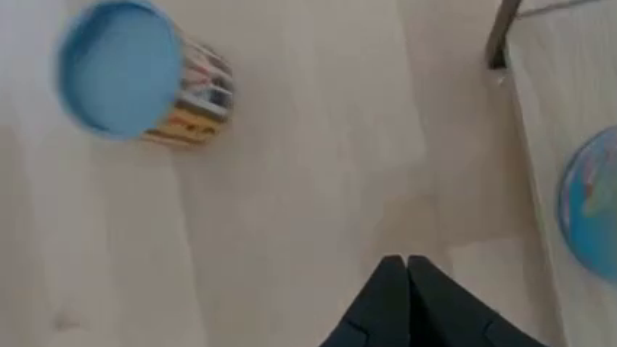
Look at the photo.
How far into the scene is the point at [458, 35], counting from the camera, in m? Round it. About 0.24 m.
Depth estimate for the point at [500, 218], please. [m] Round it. About 0.23 m.
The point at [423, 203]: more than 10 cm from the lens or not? Yes.
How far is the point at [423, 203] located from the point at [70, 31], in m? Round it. About 0.19 m.
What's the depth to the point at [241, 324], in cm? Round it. About 26 cm.
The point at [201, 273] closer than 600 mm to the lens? Yes.
